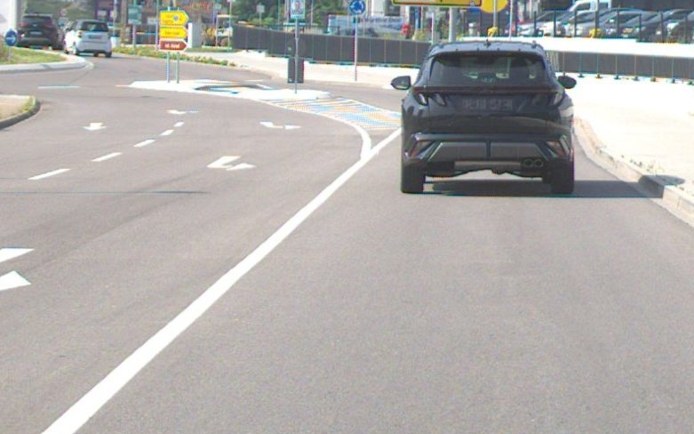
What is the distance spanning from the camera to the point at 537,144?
31.5m

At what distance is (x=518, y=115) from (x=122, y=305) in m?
13.1

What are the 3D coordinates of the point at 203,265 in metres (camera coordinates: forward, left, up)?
(22.31, 1.04, -0.35)

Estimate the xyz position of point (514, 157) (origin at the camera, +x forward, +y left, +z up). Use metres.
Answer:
(31.47, -1.73, 0.60)

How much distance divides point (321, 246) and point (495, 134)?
7034mm

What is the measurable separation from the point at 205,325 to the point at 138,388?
3.26 metres

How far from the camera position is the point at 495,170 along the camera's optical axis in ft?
104

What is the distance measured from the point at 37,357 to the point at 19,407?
2256mm

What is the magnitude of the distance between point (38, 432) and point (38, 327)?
4.86 m

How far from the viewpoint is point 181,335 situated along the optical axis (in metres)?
16.7

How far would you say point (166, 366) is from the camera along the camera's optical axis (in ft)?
49.6

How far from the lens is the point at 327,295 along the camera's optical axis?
64.5ft

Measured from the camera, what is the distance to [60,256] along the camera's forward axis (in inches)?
915

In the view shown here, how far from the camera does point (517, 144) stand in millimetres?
31437

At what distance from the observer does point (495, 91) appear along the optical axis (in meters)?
31.5

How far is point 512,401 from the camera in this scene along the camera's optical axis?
13699mm

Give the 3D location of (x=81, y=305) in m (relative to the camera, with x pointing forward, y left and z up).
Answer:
(18.66, 1.61, -0.53)
